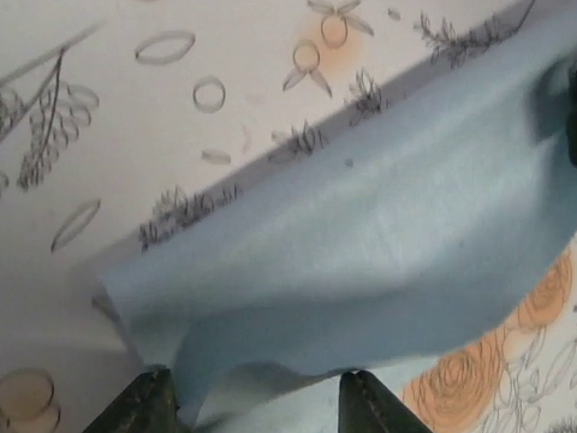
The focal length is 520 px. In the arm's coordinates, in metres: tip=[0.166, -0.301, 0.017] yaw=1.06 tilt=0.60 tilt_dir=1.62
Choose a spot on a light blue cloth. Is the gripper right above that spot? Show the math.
Light blue cloth: pixel (373, 257)
Where the gripper would land: (238, 384)
Offset right in the picture ~ 0.034 m
Offset up in the picture ~ 0.020 m
Picture right, in the arm's axes = (cos(yaw), sin(yaw)) = (cos(1.06), sin(1.06)) = (0.489, 0.872)
Picture up, in the arm's axes = (-sin(yaw), cos(yaw)) = (-0.872, 0.489)
Move = offset right * picture right + offset up * picture up = 0.034 * (0.489, 0.872) + 0.020 * (-0.872, 0.489) = (-0.001, 0.039) m
New position = tip + move = (0.166, -0.301) + (-0.001, 0.039) = (0.165, -0.262) m
Length of the move = sqrt((-0.001)**2 + 0.039**2) = 0.039 m
Lined up (within 0.02 m)? 0.039 >= 0.02, so no
